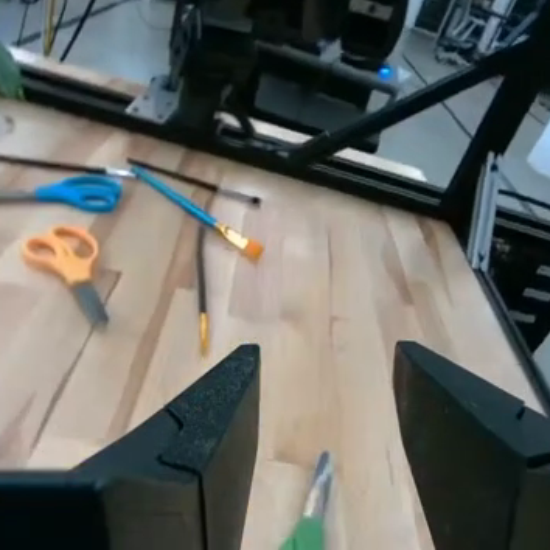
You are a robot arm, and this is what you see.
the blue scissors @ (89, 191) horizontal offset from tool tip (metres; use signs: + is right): -0.193
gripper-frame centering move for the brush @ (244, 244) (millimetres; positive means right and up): -48, -81
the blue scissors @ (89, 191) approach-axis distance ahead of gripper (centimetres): 37.1
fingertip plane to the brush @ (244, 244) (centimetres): 36.5
